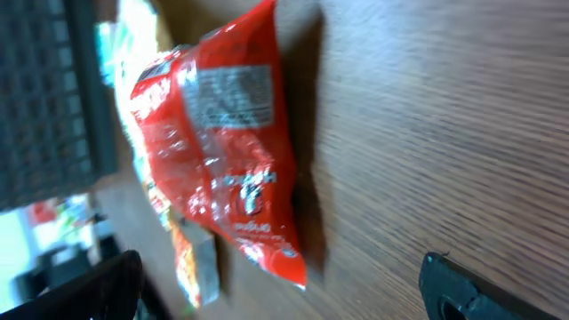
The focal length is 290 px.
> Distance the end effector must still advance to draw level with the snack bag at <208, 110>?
About 7.4 centimeters
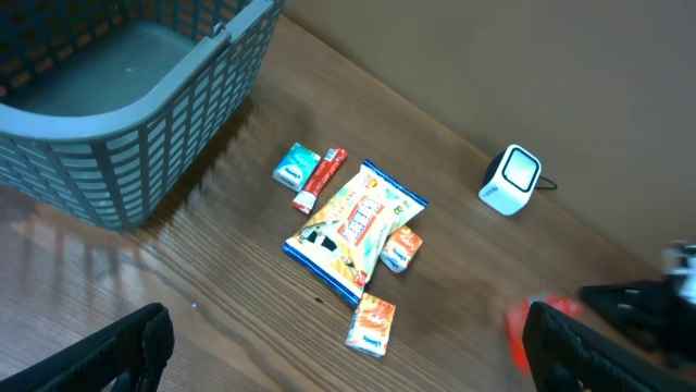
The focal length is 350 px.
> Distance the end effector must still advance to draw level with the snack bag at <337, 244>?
About 38.0 centimeters
